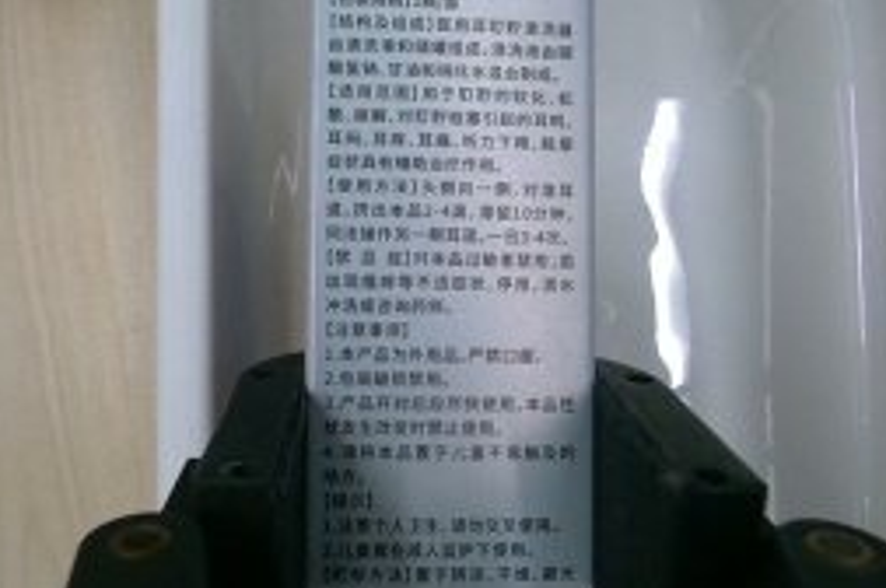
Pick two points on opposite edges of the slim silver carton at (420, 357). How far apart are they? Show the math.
Physical size ~ 3.1 cm
Edges: (306, 357), (590, 357)
Apparent size = 590 - 306 = 284 px
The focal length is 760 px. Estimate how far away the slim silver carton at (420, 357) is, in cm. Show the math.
Depth = focal length * physical size / apparent size = 760 * 3.1 / 284 = 8.3 cm
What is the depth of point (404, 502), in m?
0.081
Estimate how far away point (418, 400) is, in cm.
8.2
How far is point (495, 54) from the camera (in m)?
0.085
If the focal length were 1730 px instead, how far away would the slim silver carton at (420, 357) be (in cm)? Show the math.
Depth = focal length * physical size / apparent size = 1730 * 3.1 / 284 = 18.9 cm
